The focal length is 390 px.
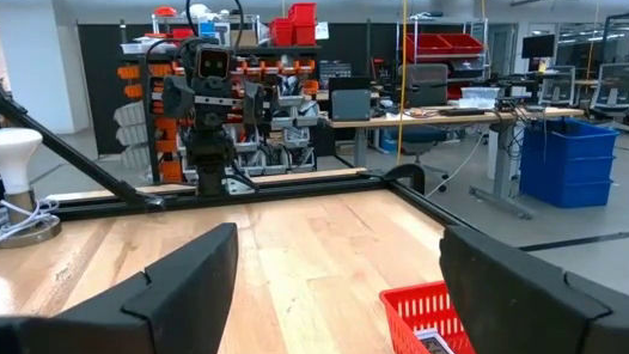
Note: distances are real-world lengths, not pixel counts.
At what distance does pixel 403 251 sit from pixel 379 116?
6.797 ft

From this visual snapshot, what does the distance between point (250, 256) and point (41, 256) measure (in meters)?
0.308

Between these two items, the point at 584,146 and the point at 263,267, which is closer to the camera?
the point at 263,267

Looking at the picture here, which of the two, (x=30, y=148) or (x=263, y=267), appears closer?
(x=263, y=267)

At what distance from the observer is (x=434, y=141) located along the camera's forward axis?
3290 mm

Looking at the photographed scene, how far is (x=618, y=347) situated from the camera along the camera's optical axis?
54 millimetres

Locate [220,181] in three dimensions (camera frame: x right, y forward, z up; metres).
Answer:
(-0.184, 0.749, -0.008)

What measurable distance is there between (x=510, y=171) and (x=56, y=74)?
5.115m

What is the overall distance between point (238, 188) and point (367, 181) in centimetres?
27.0

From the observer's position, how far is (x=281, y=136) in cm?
239.5

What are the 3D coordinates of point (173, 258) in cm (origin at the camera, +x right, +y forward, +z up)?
(-2.9, 7.9, -1.7)

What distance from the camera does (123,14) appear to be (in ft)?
15.513

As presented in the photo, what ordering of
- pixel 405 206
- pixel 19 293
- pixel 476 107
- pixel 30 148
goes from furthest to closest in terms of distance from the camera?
pixel 476 107 → pixel 405 206 → pixel 30 148 → pixel 19 293

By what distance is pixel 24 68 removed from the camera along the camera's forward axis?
453.3 cm

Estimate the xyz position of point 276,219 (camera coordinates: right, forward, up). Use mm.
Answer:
(-66, 669, -73)

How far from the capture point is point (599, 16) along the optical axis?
17.844ft

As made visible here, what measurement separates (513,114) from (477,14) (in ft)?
10.939

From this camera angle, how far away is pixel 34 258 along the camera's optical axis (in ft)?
1.760

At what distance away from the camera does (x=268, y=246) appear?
56.8 centimetres

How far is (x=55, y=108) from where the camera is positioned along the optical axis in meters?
4.685

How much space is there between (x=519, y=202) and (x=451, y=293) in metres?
3.417

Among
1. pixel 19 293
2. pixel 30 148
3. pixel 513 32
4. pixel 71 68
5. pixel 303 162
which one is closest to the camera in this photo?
pixel 19 293

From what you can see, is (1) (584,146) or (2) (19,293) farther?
(1) (584,146)
